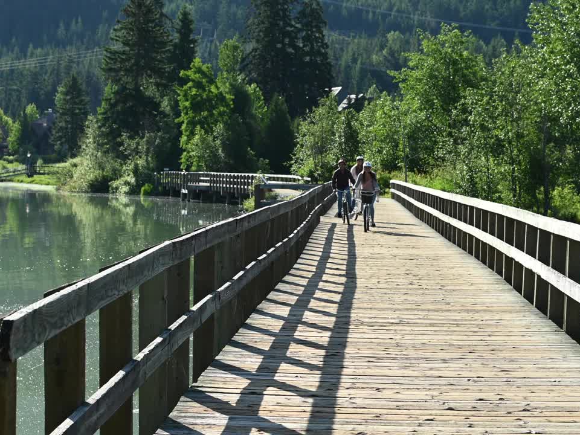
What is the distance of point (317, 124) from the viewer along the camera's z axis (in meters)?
72.4

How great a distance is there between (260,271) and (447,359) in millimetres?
2920

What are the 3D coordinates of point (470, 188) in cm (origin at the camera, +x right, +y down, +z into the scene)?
(935, -148, 4503)

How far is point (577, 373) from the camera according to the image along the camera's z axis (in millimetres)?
6852

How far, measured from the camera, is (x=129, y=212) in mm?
53185

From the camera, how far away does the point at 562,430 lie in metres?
5.31

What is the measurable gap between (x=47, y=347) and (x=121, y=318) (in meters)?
0.89

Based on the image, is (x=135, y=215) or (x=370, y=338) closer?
(x=370, y=338)

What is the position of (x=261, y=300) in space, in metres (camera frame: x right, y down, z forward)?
(-0.33, 0.98, 10.41)

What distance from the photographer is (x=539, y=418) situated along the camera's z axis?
5553mm

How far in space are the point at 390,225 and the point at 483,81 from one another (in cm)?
4352

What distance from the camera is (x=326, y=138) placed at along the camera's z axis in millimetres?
71940

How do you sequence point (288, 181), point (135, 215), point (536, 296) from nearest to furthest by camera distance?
point (536, 296), point (135, 215), point (288, 181)

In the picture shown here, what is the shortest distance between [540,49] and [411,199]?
2877cm

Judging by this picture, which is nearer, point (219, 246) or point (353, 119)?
point (219, 246)

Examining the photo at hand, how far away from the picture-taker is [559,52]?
49.7m

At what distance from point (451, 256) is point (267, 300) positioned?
270 inches

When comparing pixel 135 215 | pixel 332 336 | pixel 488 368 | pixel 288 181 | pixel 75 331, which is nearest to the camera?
pixel 75 331

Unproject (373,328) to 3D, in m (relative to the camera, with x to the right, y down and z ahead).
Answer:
(0.84, 1.11, 8.77)

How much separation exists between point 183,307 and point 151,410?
96 centimetres

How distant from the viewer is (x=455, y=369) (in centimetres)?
697

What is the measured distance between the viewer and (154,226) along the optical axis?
42861 millimetres

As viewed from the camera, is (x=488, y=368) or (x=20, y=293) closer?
(x=488, y=368)
